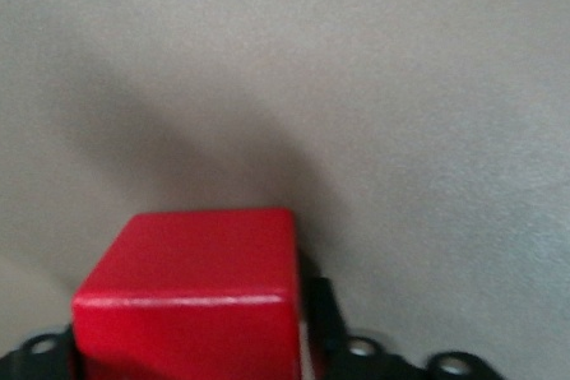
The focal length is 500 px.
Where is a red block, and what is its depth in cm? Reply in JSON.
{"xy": [185, 311], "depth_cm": 10.7}
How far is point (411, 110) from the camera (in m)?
0.140
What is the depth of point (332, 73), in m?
0.139
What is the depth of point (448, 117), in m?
0.139
